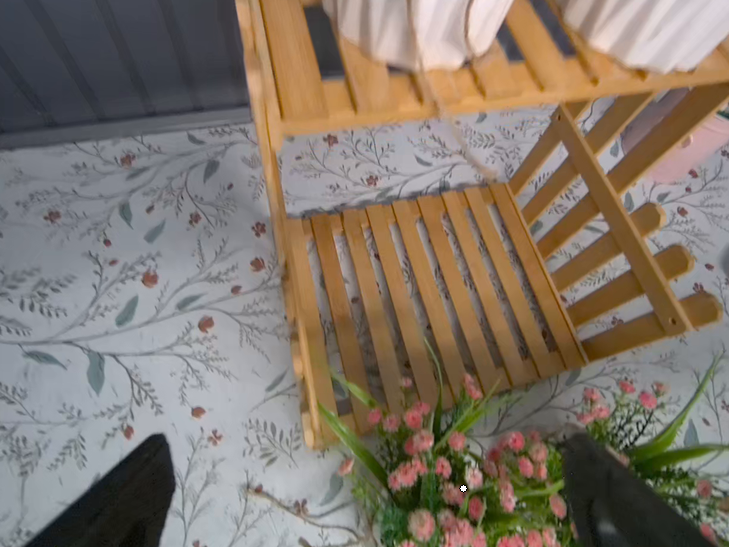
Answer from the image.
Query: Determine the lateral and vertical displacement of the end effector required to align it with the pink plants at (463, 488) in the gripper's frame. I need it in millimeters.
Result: Right: 57 mm and down: 144 mm
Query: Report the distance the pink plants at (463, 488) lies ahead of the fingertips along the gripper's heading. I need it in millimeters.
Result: 80 mm
